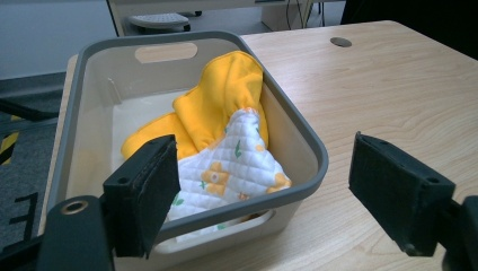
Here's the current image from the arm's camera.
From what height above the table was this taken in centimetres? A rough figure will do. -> 23
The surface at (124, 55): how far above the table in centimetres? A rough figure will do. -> 7
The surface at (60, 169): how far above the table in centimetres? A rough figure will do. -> 9
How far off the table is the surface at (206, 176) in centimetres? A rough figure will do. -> 4
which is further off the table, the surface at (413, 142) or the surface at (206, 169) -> surface at (206, 169)
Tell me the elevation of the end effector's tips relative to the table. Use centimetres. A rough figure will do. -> 15
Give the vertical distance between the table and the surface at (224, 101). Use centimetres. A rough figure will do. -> 9
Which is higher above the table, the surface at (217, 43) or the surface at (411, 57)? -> surface at (217, 43)
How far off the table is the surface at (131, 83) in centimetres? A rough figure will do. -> 3
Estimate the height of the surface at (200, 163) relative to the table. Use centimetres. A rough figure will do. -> 4
